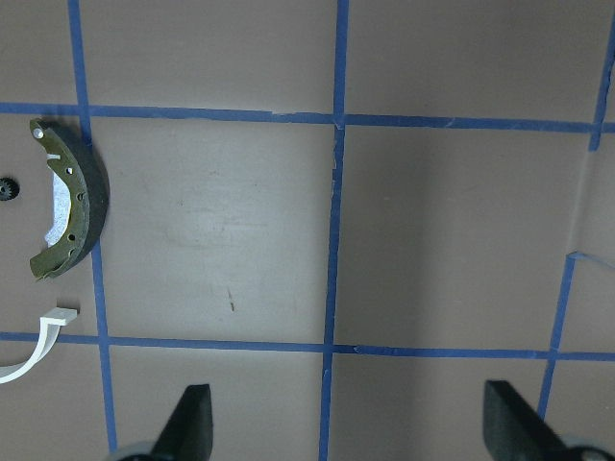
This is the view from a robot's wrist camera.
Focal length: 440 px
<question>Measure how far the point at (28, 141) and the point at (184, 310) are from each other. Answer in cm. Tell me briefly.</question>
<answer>Roughly 22.1 cm in a straight line.</answer>
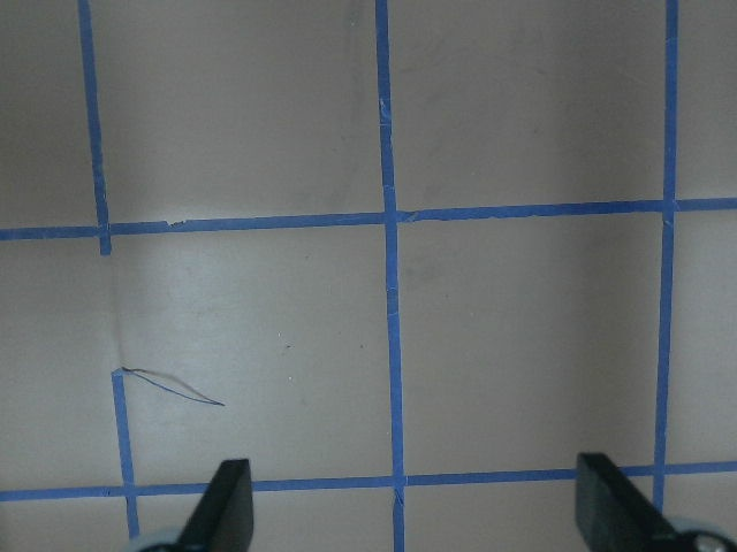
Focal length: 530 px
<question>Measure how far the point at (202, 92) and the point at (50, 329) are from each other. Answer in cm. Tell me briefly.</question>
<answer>Roughly 24.6 cm in a straight line.</answer>
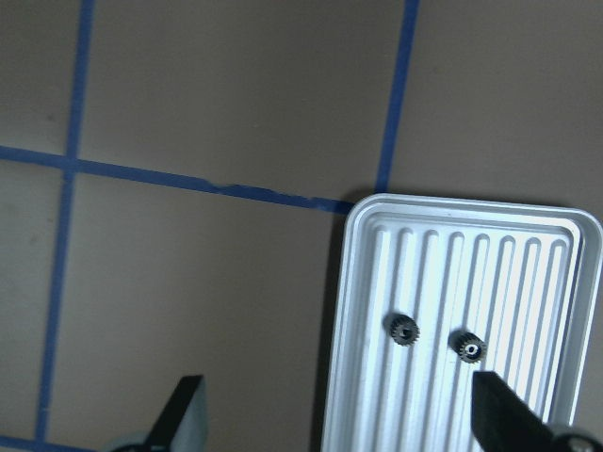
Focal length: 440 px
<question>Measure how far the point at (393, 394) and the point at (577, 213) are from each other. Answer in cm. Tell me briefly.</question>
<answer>Roughly 20.3 cm in a straight line.</answer>
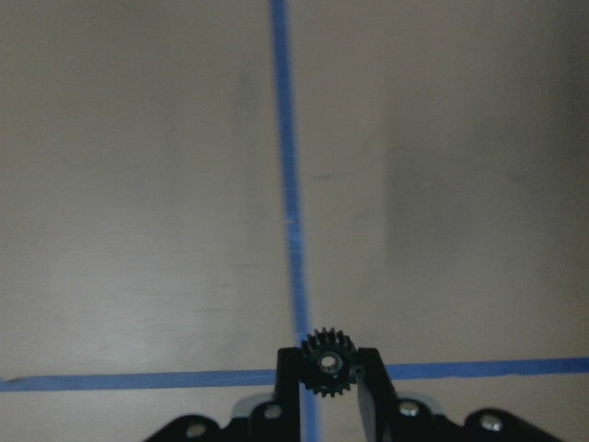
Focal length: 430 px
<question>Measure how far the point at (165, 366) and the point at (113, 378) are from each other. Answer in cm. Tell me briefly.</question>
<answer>Roughly 3.3 cm in a straight line.</answer>
